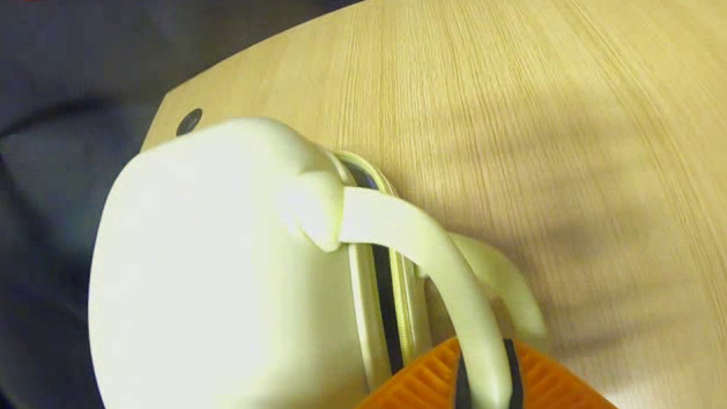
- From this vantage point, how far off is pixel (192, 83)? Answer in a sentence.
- Pixel (192, 83) sits 24.2 inches from the camera.
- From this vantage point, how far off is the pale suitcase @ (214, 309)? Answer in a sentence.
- The pale suitcase @ (214, 309) sits 6.5 inches from the camera.
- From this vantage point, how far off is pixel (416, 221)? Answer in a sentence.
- Pixel (416, 221) sits 5.7 inches from the camera.
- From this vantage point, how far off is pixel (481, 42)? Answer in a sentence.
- Pixel (481, 42) sits 15.4 inches from the camera.
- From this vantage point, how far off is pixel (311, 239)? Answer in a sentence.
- Pixel (311, 239) sits 6.6 inches from the camera.
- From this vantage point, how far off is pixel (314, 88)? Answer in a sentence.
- Pixel (314, 88) sits 18.9 inches from the camera.
